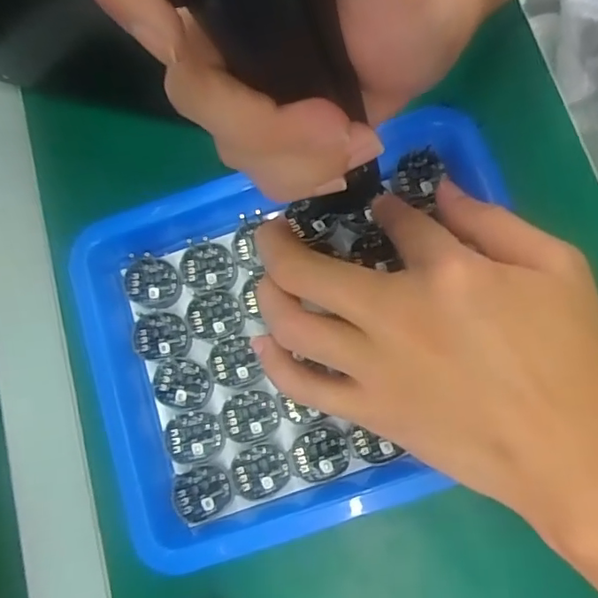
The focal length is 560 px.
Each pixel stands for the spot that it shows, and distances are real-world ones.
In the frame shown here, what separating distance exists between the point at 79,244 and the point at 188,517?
144mm

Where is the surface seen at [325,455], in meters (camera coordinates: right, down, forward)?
(0.012, 0.073, 0.263)

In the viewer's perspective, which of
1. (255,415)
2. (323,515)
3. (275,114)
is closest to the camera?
(275,114)

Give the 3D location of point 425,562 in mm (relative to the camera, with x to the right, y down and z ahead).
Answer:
(59, 123, 262)

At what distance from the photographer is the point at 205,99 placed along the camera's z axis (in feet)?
0.522

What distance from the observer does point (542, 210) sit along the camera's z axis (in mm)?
292

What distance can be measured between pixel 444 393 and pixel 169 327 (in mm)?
144

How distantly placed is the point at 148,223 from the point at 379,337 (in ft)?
0.470

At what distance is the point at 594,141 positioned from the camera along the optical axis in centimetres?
39.9

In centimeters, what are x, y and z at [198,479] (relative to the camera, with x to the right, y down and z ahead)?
(-4.8, 8.6, 26.7)

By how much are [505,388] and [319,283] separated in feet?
0.250

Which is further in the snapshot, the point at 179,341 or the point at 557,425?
the point at 179,341

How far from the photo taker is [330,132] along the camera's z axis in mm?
167

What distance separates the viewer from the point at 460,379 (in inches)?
8.02

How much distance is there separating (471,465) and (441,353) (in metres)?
0.050

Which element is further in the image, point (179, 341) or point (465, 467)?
point (179, 341)

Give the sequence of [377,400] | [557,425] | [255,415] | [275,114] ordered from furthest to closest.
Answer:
1. [255,415]
2. [377,400]
3. [557,425]
4. [275,114]

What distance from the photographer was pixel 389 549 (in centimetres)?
26.7

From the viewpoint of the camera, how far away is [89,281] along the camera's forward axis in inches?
11.17

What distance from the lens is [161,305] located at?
11.32 inches

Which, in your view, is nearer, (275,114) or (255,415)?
(275,114)

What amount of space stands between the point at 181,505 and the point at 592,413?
0.593ft

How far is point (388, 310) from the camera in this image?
20.6cm
